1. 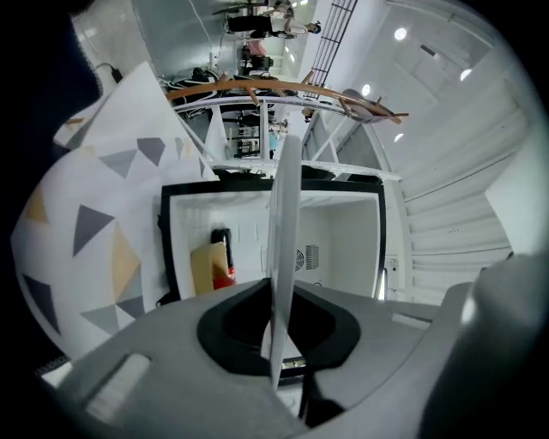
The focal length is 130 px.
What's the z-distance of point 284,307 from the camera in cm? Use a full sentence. The distance between the camera and point 284,307 comes out to 7.7 cm.
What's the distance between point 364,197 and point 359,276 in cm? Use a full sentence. The direct distance between point 364,197 and point 359,276 works out to 20.0 cm.
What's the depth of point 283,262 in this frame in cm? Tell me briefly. The camera sees point 283,262 at a depth of 7.7 cm.
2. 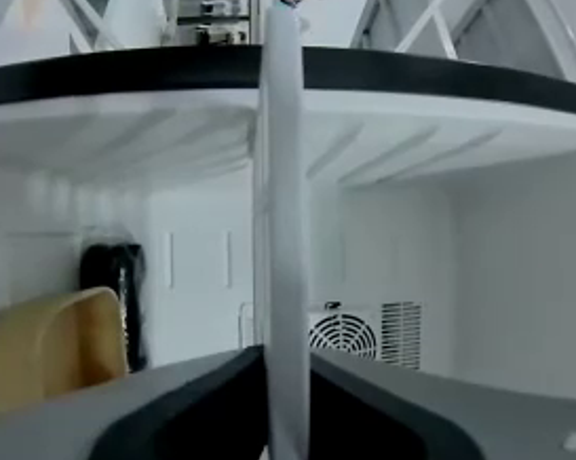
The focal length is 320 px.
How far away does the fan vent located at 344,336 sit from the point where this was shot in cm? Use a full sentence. The image puts the fan vent located at 344,336 at a depth of 32.9 cm.
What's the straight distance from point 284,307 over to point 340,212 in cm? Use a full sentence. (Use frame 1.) Measured point to point, point 284,307 and point 340,212 are 35.6 cm apart.
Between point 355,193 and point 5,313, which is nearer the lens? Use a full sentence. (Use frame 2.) Point 5,313 and point 355,193 differ in depth, and the closer of them is point 5,313.
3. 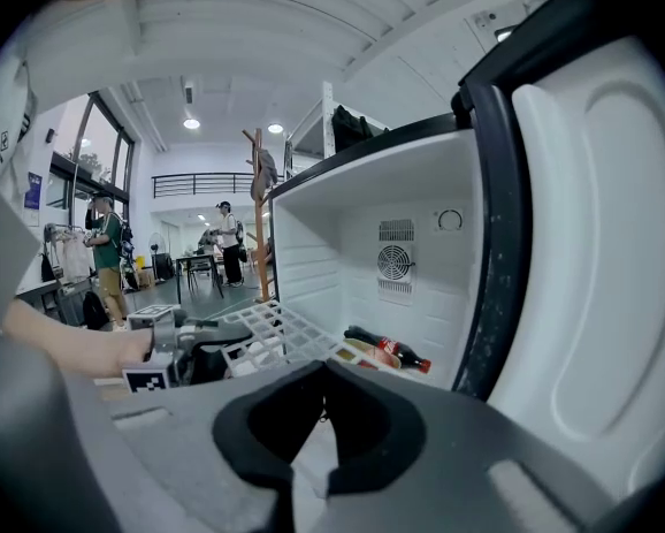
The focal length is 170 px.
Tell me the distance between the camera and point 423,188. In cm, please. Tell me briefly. Point 423,188 lies at roughly 26.3 cm from the camera.
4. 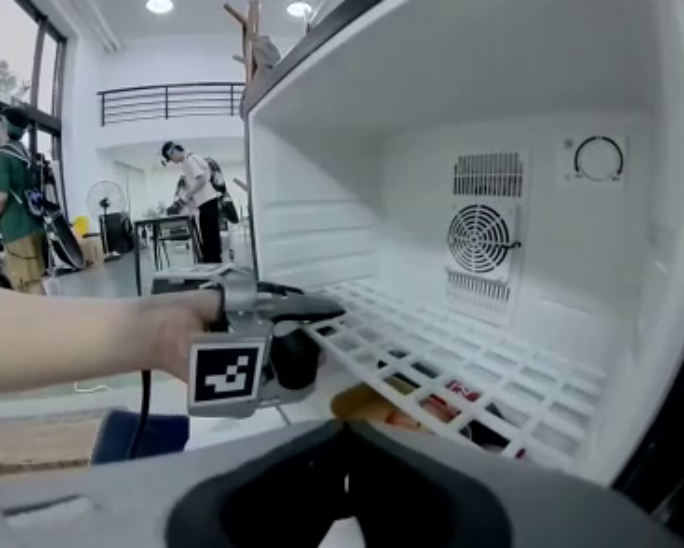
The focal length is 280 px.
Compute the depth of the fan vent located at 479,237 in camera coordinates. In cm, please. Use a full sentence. Measured from the camera, the fan vent located at 479,237 is 30.8 cm away.
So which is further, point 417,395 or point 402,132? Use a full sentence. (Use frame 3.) Between point 417,395 and point 402,132, the more distant from the lens is point 402,132.
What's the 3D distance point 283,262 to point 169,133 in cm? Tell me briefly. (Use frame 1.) The estimated distance from point 169,133 to point 283,262 is 36.4 cm.
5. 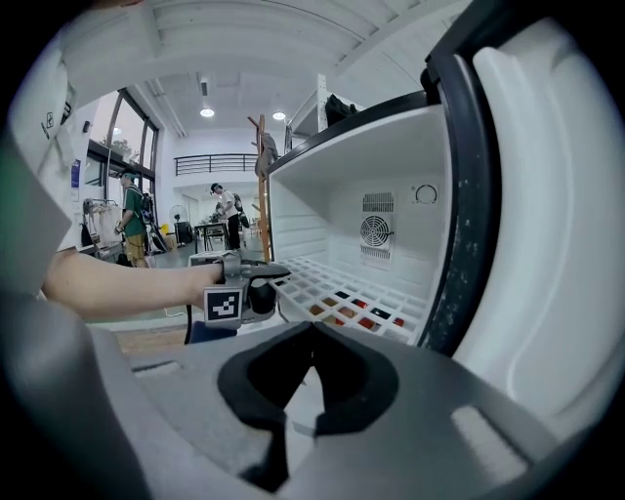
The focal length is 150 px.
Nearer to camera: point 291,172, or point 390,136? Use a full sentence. In the depth comparison of point 291,172 and point 390,136, the closer one is point 390,136.
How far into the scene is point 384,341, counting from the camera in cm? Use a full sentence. From where the picture was taken, point 384,341 is about 7.3 cm away.
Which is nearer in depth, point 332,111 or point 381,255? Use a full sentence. Out of point 332,111 and point 381,255, closest to the camera is point 381,255.
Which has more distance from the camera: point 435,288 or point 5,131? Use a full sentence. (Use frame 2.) Comparing point 435,288 and point 5,131, the more distant object is point 435,288.
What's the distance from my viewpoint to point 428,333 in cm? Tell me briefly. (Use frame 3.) Along the camera's viewing axis, point 428,333 is 35.8 cm out.
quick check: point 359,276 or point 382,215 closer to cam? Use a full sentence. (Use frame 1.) In the depth comparison of point 359,276 and point 382,215, the closer one is point 382,215.
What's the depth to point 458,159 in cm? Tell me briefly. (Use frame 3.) Point 458,159 is at a depth of 14.9 cm.
